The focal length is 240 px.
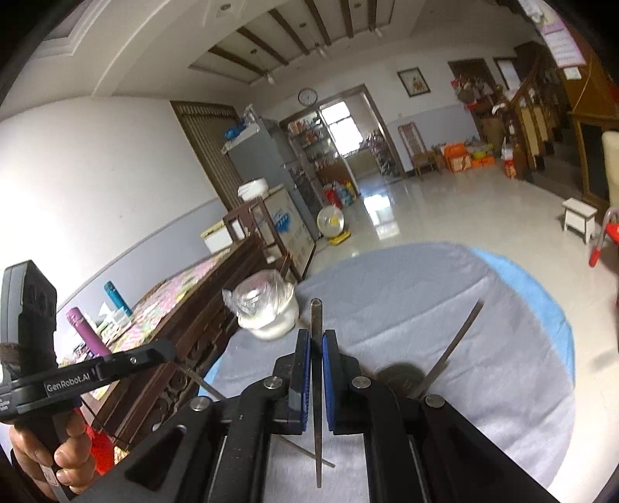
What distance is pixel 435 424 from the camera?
0.055 metres

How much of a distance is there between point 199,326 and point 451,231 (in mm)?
2088

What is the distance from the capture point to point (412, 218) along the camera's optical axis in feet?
8.188

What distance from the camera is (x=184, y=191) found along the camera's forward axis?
6.601 ft

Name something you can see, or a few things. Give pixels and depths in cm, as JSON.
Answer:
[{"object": "cup", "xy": [397, 374], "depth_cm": 28.6}]

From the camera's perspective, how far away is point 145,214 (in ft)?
5.076

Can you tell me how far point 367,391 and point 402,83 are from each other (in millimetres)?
4957

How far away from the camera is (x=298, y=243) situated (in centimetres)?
251.1

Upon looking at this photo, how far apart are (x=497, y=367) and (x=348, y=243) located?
245.3 cm

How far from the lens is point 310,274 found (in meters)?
2.394

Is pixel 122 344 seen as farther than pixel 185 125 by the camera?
No

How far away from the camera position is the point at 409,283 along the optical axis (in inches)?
22.75

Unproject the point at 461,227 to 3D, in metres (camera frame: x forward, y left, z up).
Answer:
(1.848, -1.357, 0.417)

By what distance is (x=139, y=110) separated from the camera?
59.59 inches

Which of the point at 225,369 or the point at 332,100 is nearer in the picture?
the point at 225,369

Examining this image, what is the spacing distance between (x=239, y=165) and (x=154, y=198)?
1453 millimetres

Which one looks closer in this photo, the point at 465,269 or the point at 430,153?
the point at 465,269

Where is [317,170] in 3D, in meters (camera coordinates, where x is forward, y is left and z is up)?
(4.298, -0.080, 1.974)
